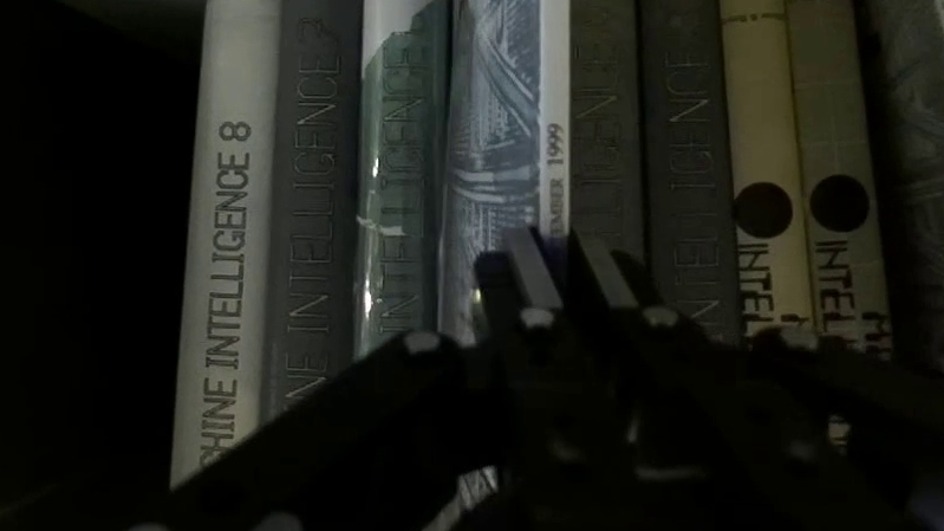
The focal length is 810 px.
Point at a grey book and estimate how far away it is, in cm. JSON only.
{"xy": [688, 159], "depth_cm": 34.2}
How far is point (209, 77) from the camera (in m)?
0.38
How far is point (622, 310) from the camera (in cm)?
12.9
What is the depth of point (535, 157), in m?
0.16
